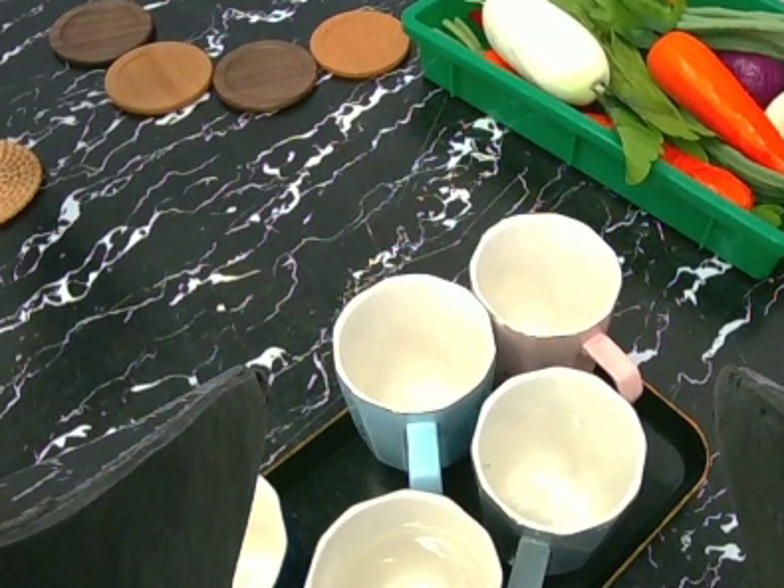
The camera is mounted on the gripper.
If this image were projected onto a thin screen and watched from behind the screen, would the pink cup located at (544, 277) appear to the right or left of the light blue cup located at (411, 336)? left
If we cropped this photo down to only its left half, would the dark wood coaster located at (266, 74) still be in it? yes
In the camera view, does sliding the light blue cup located at (411, 336) toward the pink cup located at (544, 277) mean moving it right or left? right
